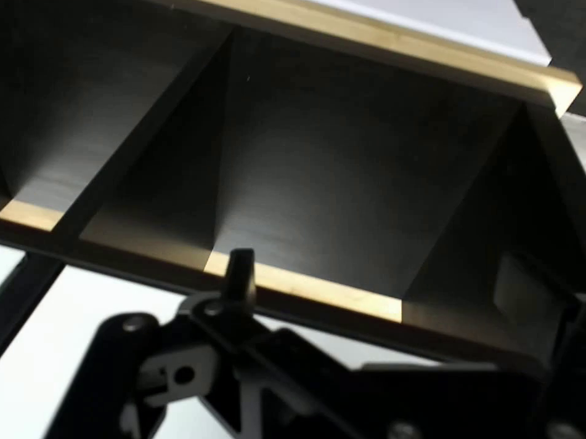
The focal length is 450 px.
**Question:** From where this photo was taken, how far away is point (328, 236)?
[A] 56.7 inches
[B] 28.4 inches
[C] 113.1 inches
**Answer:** [B]

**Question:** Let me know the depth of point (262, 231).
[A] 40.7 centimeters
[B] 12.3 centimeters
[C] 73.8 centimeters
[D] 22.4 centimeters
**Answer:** [C]

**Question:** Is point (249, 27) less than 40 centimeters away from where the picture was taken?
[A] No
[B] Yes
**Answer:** [A]

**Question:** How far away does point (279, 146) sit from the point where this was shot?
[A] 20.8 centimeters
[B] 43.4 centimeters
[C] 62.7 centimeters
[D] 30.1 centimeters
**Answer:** [C]

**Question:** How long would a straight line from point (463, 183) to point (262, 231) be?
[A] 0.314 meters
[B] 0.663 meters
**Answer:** [A]

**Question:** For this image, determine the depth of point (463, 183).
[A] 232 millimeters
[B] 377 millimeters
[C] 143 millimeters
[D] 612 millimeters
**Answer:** [D]

